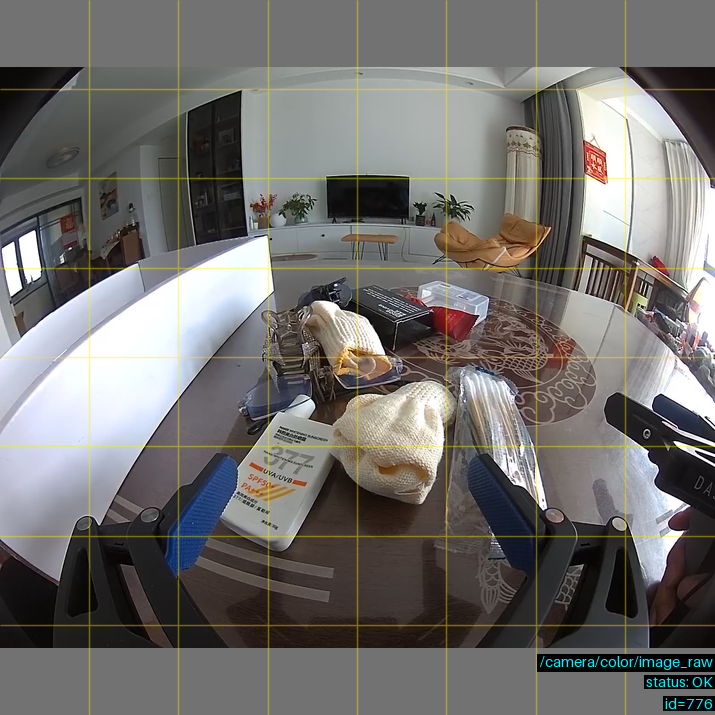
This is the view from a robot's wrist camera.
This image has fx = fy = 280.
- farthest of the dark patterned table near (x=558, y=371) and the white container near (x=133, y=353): dark patterned table
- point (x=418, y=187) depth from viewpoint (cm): 231.7
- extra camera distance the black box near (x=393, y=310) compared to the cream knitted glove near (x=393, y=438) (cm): 15.0
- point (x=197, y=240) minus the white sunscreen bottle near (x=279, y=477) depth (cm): 268.1
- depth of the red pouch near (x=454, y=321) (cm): 27.2
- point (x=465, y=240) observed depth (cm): 186.8
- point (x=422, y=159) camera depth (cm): 212.8
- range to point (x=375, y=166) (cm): 224.9
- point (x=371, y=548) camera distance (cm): 12.5
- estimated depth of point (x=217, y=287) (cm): 27.2
